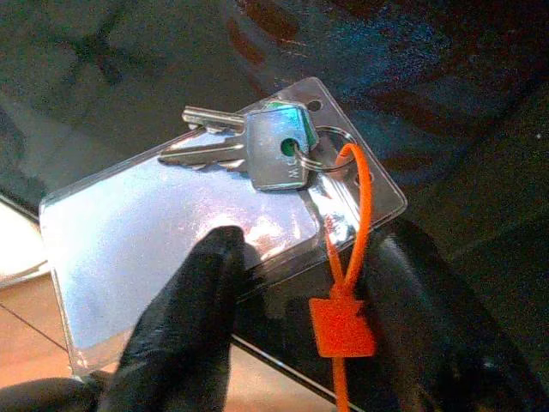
Guess how far the tag is from the lens. Report lengths in centimeters.
=> Approx. 8.4 cm
How about the tag, does it exceed 2.9 cm across?
=> No
